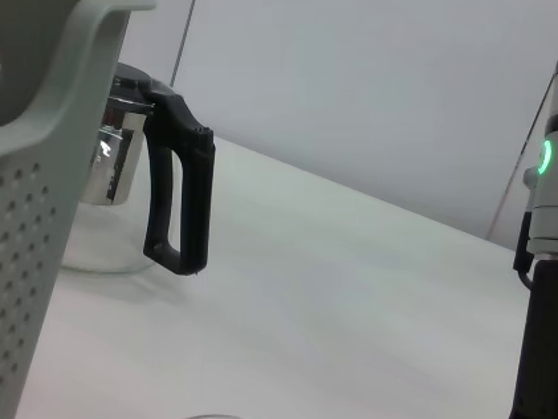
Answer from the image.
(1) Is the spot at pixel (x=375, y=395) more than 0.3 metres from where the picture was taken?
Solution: yes
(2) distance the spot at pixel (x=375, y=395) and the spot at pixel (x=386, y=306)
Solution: 0.13 metres
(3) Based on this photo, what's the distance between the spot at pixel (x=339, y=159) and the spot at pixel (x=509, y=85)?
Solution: 0.19 metres
